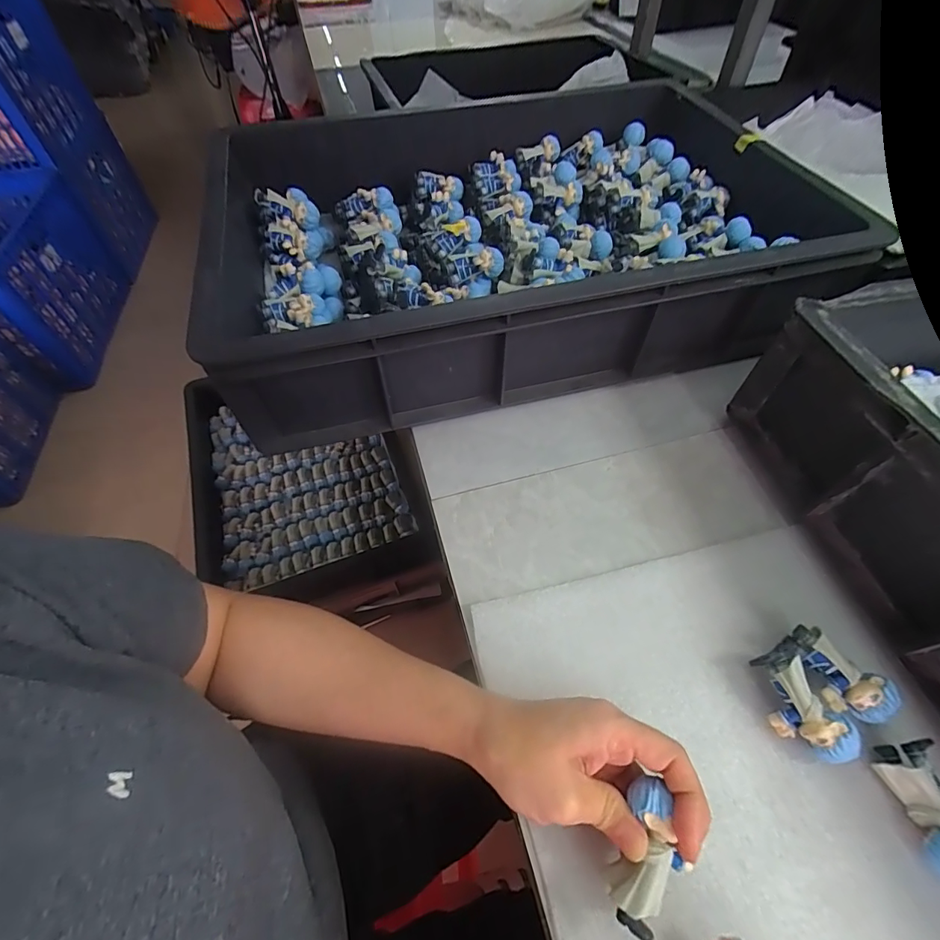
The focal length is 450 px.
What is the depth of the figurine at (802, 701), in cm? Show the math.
Endpoints: (818, 629), (818, 758)
Physical size ≈ 7.8 cm
Size in the image = 758 − 629 = 129 px
Depth = focal length × physical size / size in the image = 450 × 7.8 / 129 = 27.2 cm
